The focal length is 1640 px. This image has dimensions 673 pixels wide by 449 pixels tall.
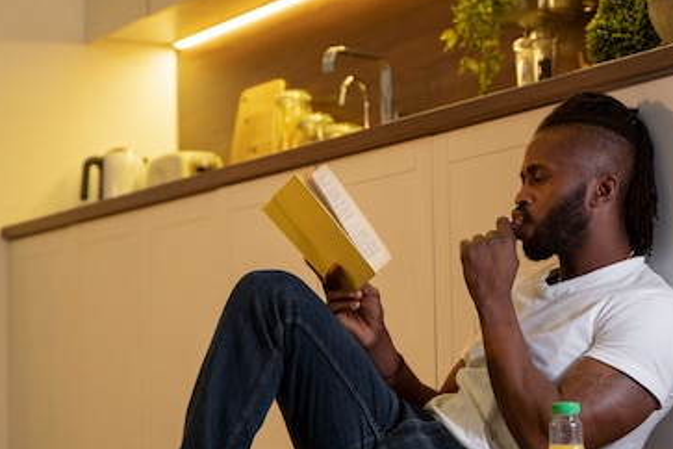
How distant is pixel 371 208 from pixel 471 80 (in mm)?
877

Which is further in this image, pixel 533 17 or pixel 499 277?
pixel 533 17

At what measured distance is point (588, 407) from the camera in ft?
8.04

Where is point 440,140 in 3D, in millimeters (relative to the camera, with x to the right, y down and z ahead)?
(220, -179, 3480)

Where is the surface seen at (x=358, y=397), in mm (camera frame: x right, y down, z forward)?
(36, 281, 2656)

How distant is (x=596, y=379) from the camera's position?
97.8 inches

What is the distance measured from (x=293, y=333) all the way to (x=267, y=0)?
2.77m

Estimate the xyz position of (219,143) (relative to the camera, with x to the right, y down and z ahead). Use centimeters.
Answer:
(-40, -28, 565)

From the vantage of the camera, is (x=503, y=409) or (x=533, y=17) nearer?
(x=503, y=409)

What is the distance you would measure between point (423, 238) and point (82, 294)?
1.87 meters

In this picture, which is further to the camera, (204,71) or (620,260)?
(204,71)

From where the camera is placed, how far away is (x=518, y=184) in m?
3.24

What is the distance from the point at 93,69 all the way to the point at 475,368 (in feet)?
10.8

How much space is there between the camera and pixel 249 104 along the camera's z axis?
528cm

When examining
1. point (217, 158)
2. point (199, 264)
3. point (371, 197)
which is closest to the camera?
point (371, 197)

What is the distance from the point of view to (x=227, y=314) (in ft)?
8.64

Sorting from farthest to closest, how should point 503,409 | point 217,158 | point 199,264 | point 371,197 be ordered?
point 217,158 → point 199,264 → point 371,197 → point 503,409

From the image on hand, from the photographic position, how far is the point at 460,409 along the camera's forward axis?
2.67m

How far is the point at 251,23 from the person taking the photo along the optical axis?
5498 mm

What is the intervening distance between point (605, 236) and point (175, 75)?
336 cm

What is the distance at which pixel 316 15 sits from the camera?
515cm

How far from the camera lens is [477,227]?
11.1 ft

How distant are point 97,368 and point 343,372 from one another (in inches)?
97.8
